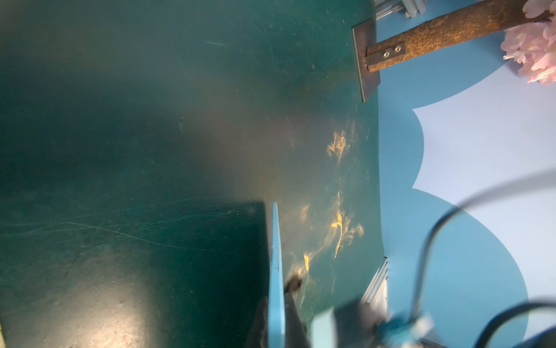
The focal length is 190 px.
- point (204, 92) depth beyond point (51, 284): 6.1 centimeters.
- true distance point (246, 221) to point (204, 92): 13.0 centimeters.
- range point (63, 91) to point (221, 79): 11.2 centimeters.
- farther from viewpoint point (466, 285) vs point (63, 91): Point (466, 285).
